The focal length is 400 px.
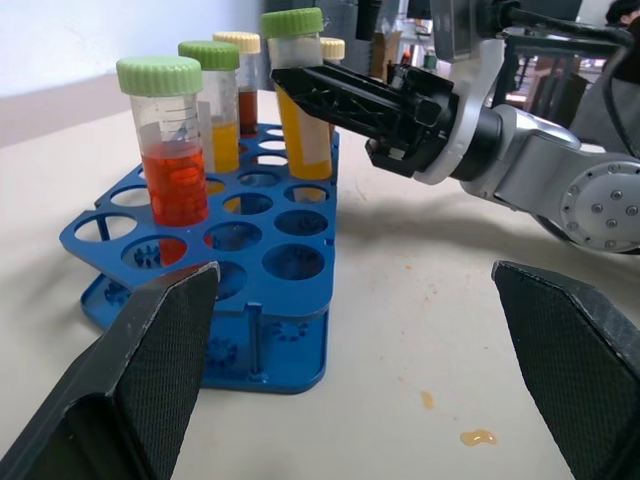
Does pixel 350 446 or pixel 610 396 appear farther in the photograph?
pixel 350 446

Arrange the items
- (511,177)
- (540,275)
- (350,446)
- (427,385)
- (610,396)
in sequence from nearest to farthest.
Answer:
(610,396), (540,275), (350,446), (427,385), (511,177)

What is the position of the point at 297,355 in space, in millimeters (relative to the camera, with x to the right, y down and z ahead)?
(-11, 55, 187)

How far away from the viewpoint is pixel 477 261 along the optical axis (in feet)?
0.884

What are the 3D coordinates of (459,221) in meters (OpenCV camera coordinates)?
(0.112, -0.015, 0.317)

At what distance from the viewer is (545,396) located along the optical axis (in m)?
0.080

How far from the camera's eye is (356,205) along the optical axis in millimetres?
330

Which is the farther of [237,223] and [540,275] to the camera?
[237,223]

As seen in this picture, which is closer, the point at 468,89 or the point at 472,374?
the point at 472,374

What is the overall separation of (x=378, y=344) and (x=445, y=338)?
0.120ft

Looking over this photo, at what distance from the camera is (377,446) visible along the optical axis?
0.154 meters

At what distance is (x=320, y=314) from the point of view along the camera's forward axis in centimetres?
15.7

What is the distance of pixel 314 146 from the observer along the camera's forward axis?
0.821 ft

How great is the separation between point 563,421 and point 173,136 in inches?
7.00

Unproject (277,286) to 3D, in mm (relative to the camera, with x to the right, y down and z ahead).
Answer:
(-18, 19, 165)

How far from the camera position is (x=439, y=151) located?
238 mm

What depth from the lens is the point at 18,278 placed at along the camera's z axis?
22.8cm

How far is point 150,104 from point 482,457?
200 millimetres

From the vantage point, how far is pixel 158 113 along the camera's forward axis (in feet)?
0.568

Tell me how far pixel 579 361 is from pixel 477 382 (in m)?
0.125

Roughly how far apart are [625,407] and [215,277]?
0.280ft

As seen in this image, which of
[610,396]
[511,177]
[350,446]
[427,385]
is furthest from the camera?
[511,177]

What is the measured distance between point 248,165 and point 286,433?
183 mm
